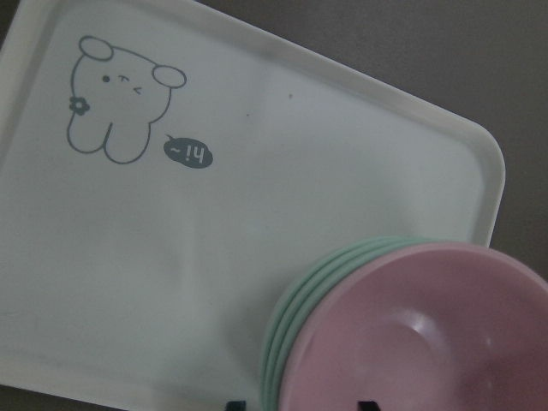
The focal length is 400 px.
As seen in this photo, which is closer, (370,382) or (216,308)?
(370,382)

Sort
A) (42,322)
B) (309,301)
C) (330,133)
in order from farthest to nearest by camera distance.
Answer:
(330,133) > (42,322) > (309,301)

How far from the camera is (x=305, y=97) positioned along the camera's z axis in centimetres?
24.9

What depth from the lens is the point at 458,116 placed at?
26.7cm

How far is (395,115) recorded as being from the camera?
263 millimetres

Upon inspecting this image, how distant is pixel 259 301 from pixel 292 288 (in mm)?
23

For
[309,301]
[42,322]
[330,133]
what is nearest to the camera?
[309,301]

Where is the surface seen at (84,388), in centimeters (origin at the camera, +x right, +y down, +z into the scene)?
(-10.1, 9.6, 21.2)

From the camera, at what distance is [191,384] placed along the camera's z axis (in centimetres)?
22.8

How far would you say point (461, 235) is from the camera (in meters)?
0.27

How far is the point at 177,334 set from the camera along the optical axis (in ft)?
0.75

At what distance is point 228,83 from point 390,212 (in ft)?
0.43

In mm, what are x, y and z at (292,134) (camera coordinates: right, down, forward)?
(11, -45, 246)

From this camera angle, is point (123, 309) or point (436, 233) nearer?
point (123, 309)

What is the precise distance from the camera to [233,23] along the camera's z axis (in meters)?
0.23

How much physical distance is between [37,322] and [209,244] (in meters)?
0.10

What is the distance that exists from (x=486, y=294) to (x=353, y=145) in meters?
0.12

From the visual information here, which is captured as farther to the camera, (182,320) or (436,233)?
(436,233)

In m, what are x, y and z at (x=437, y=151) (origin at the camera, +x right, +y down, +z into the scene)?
(0.111, -0.038, 0.270)

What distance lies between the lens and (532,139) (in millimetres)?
292

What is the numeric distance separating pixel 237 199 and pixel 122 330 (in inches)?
3.82

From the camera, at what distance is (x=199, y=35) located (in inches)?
9.21

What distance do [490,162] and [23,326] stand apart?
0.30 m
